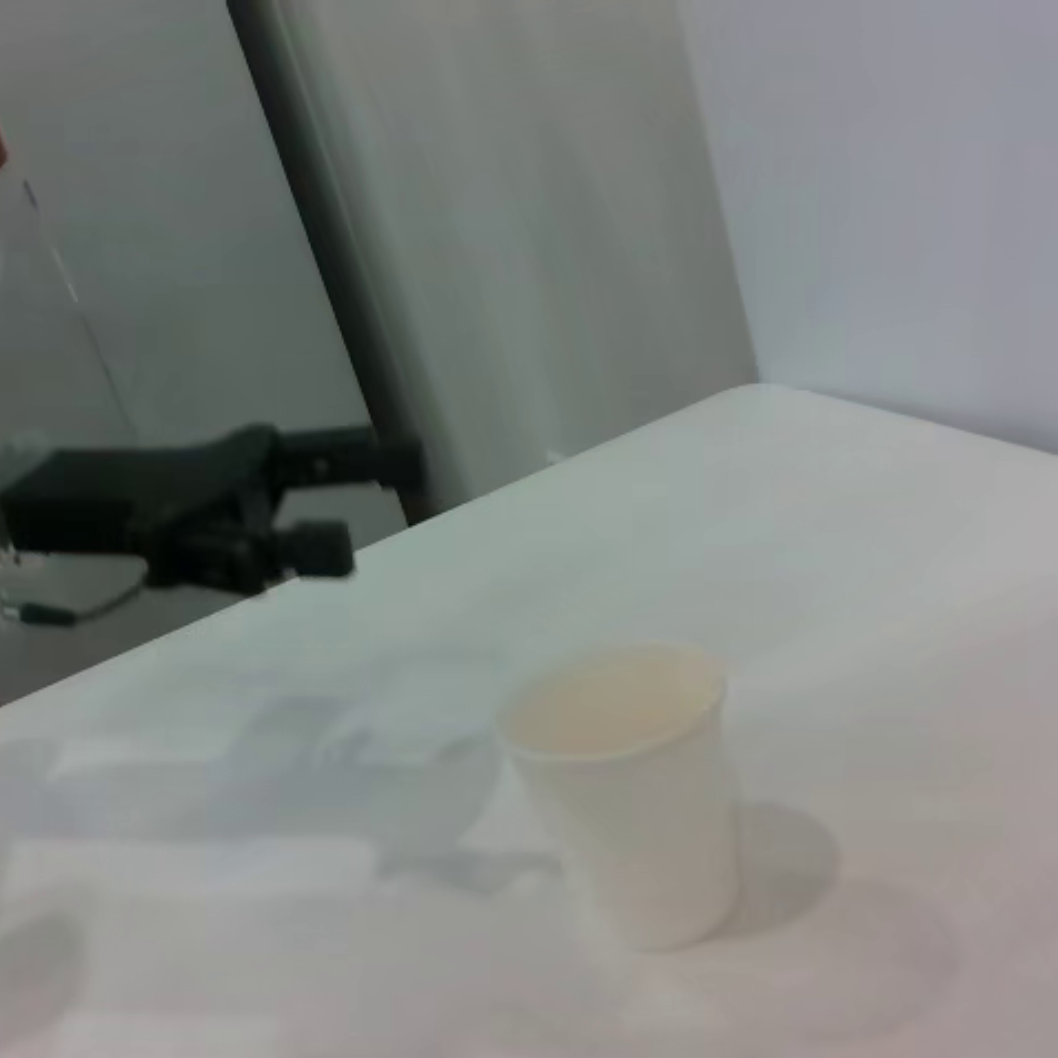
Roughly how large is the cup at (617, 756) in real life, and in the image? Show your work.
Real size ≈ 10.0 cm
Opposite edges: (605, 650), (641, 947)
Apparent size = √((641 - 605)² + (947 - 650)²) = 299 px
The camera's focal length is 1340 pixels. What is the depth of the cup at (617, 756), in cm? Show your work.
Depth = focal length × real size / apparent size = 1340 × 10.0 / 299 = 44.8 cm
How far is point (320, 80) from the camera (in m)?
2.088
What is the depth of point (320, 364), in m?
2.425
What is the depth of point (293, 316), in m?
2.384
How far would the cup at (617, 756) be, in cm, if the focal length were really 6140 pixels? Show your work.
Depth = focal length × real size / apparent size = 6140 × 10.0 / 299 = 205.4 cm
